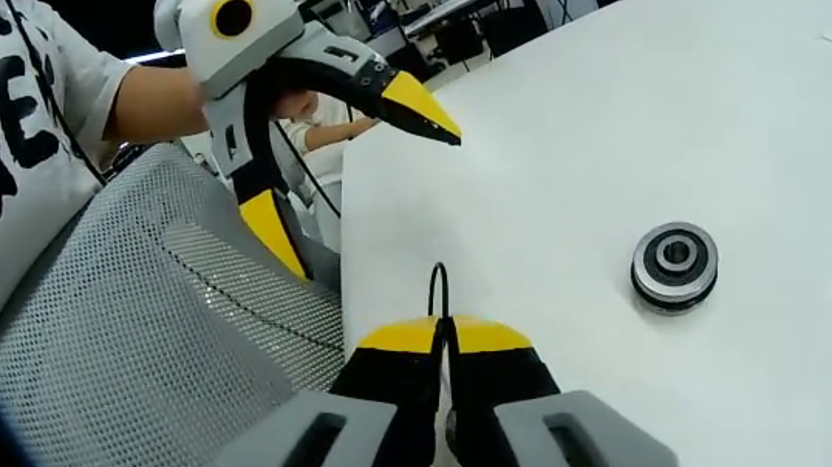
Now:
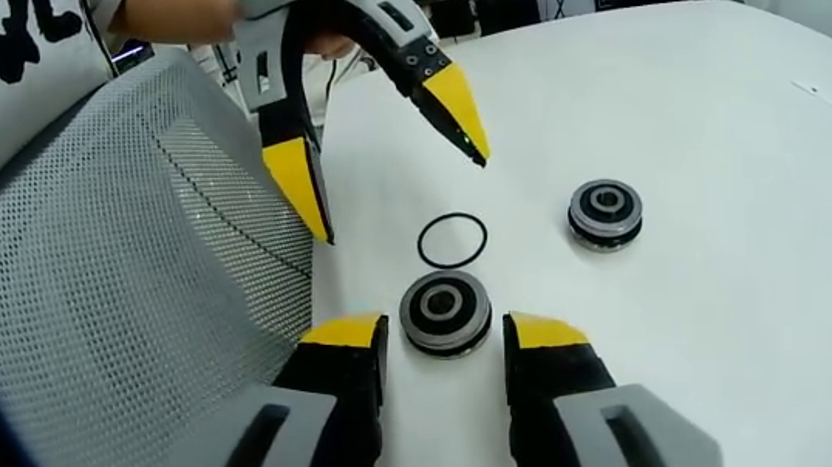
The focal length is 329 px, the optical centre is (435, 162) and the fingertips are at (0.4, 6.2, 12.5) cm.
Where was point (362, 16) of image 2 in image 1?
[312, 64]
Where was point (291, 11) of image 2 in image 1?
[248, 83]
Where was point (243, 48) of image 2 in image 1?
[214, 127]
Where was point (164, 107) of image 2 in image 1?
[160, 208]
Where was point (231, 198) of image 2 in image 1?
[258, 295]
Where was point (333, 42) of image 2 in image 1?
[297, 101]
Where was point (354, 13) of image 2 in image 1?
[305, 65]
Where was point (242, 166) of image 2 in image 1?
[254, 259]
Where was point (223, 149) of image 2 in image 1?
[230, 243]
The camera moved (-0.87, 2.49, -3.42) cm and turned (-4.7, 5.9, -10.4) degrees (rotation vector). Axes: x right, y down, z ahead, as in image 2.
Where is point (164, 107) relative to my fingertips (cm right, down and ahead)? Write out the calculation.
Same point in image 1: (160, 208)
Lens distortion: too large to triangulate
Depth by eye ≈ 18.0 cm
Right of the camera ≈ -20.2 cm
Down from the camera ≈ -4.1 cm
From the fingertips = (right, down, depth) - fingertips = (-20.2, -4.1, 18.0) - (0.4, 6.2, 12.5) = (-20.6, -10.3, 5.5) cm
Between the fingers? no
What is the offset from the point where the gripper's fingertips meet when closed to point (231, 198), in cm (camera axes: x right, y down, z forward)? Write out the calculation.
Same point in image 1: (258, 295)
Lens distortion: too large to triangulate
Depth by eye ≈ 21.2 cm
Right of the camera ≈ -15.4 cm
Down from the camera ≈ 2.7 cm
From the fingertips = (right, down, depth) - fingertips = (-15.4, 2.7, 21.2) - (0.4, 6.2, 12.5) = (-15.8, -3.5, 8.7) cm
Between the fingers? no
